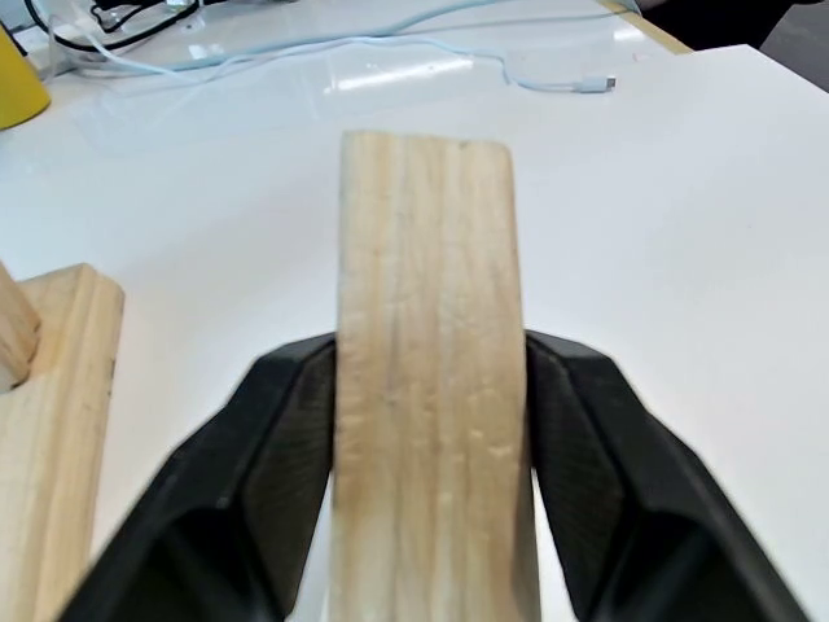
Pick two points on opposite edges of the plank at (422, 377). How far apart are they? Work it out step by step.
Actual size ≈ 3.9 cm
Opposite edges: (337, 377), (525, 377)
Size in the image = 525 - 337 = 188 px
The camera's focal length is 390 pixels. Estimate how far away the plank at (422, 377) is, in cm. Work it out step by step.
Distance = focal length × actual size / size in the image = 390 × 3.9 / 188 = 8.1 cm
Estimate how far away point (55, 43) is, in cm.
41.8
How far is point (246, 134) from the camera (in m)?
0.302
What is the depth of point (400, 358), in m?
0.082
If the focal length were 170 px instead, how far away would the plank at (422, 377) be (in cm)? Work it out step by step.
Distance = focal length × actual size / size in the image = 170 × 3.9 / 188 = 3.5 cm
